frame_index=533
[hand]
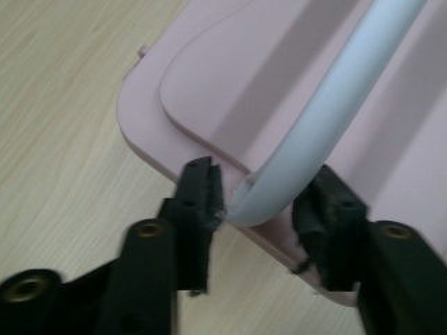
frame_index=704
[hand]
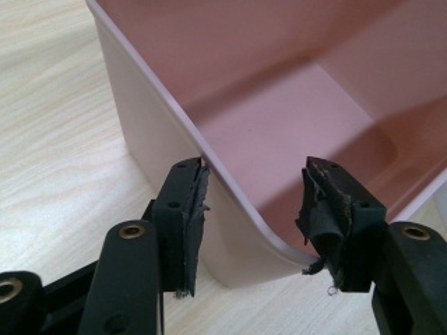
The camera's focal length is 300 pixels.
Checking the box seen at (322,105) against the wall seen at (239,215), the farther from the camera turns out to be the box.
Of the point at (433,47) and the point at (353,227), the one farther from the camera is the point at (433,47).
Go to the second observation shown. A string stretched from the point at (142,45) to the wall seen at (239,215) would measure 14.9 centimeters.
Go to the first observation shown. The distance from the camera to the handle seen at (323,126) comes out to 6.9 centimeters.
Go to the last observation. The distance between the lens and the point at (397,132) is 27.6 centimeters.
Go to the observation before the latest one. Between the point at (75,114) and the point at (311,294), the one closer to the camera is the point at (311,294).
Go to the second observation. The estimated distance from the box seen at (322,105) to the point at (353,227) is 23.2 centimeters.
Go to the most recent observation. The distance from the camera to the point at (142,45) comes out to 19.5 centimeters.
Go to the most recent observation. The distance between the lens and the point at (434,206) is 25.3 centimeters.
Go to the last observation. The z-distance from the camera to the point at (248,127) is 25.9 centimeters.
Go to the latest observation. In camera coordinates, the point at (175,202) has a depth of 7.6 centimeters.
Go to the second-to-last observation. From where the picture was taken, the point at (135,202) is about 27.8 centimeters away.
